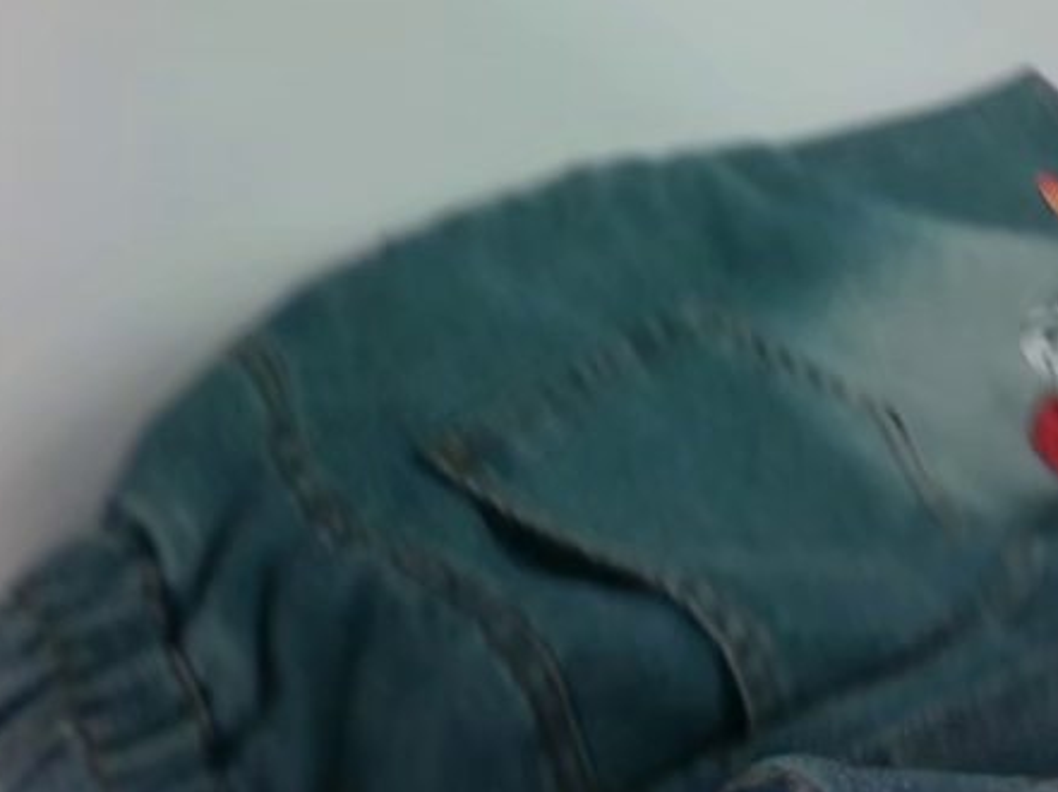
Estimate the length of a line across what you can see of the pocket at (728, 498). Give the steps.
Real size ≈ 10.0 cm
Opposite edges: (556, 372), (922, 640)
Size in the image = √((922 - 556)² + (640 - 372)²) = 454 px
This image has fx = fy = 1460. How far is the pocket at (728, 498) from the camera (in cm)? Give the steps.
Distance from the camera = focal length × real size / size in the image = 1460 × 10.0 / 454 = 32.2 cm
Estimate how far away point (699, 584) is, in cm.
30.4
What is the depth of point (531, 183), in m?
0.435
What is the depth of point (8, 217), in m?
0.354
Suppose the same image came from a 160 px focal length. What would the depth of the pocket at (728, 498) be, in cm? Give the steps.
Distance from the camera = focal length × real size / size in the image = 160 × 10.0 / 454 = 3.5 cm
